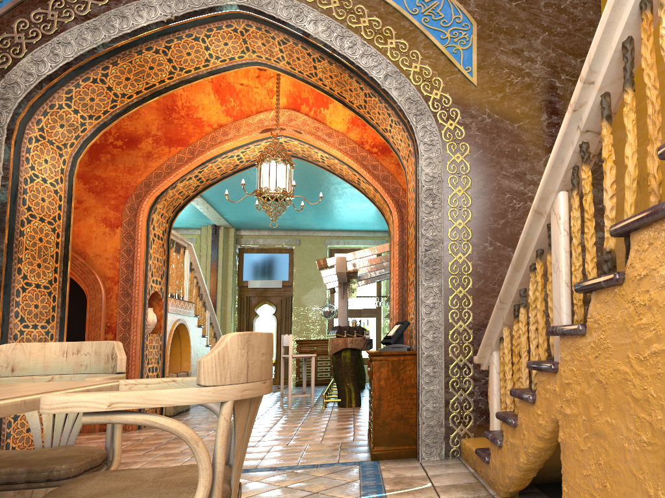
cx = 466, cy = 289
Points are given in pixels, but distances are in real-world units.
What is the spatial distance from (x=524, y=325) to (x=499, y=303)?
0.33 meters

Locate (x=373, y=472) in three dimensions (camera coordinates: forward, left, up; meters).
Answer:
(4.82, 0.78, -1.60)

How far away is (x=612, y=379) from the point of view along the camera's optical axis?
2.25 meters

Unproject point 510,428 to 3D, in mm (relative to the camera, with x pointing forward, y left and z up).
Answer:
(3693, -312, -934)

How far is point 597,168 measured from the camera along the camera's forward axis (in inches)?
235

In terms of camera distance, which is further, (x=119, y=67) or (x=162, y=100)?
(x=162, y=100)

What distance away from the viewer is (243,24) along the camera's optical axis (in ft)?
18.4

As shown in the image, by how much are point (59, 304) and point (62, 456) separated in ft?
13.5

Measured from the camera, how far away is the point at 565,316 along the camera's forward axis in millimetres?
2942

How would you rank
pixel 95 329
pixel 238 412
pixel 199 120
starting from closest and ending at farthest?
pixel 238 412 < pixel 95 329 < pixel 199 120

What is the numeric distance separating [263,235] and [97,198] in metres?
7.92

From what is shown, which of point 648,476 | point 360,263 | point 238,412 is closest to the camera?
point 238,412

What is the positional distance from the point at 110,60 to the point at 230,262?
10533mm

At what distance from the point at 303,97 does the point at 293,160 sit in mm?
1841

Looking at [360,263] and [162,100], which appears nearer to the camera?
[162,100]

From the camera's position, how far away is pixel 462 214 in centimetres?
561

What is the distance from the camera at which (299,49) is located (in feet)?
18.9

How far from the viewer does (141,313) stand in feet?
25.8

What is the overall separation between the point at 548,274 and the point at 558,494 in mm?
1816

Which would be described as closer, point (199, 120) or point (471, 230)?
point (471, 230)

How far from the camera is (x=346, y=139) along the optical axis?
8.63 m

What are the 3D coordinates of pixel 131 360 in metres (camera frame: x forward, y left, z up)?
(7.70, 4.64, -1.01)

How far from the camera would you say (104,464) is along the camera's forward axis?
2603 mm
